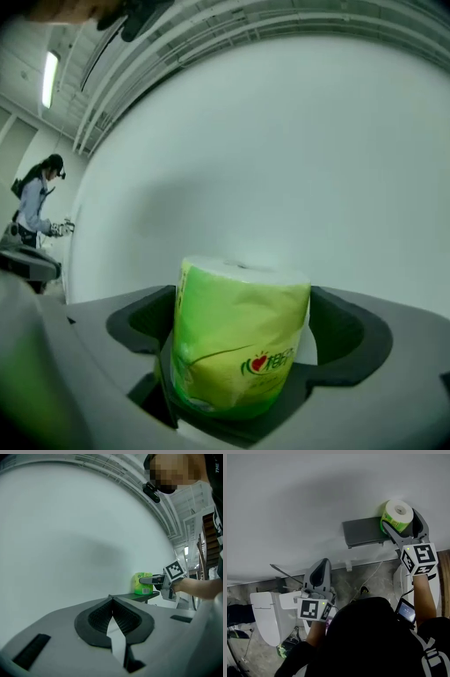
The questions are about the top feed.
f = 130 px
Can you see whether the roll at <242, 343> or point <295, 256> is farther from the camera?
point <295, 256>
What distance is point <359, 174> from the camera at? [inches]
4.1
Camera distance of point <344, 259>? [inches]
3.9
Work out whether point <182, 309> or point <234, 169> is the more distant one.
point <234, 169>
